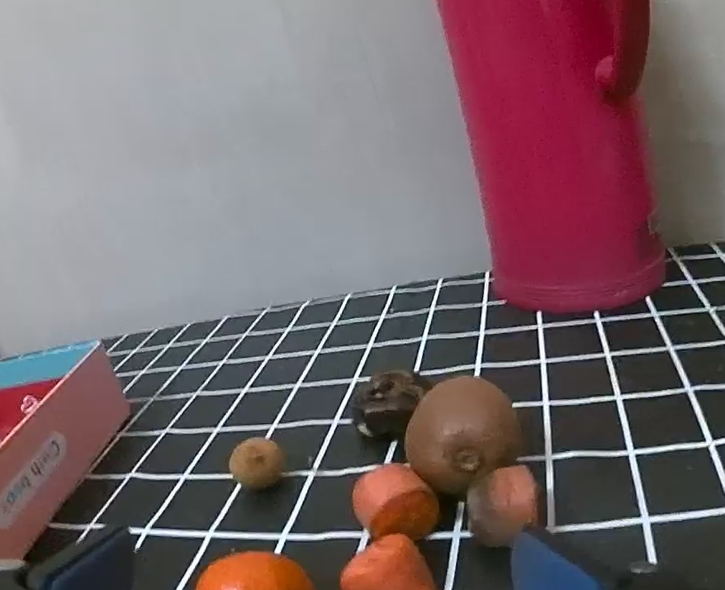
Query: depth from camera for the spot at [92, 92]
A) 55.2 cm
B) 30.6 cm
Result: A)
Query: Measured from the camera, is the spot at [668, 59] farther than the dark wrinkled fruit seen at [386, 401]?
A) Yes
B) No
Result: A)
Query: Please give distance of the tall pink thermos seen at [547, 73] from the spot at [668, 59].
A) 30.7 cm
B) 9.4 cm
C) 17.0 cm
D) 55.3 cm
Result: C)
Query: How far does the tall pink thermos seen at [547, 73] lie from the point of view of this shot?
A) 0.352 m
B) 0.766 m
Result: A)
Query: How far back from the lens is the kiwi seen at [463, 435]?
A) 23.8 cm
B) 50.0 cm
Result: A)
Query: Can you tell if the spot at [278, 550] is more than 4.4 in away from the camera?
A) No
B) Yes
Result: B)
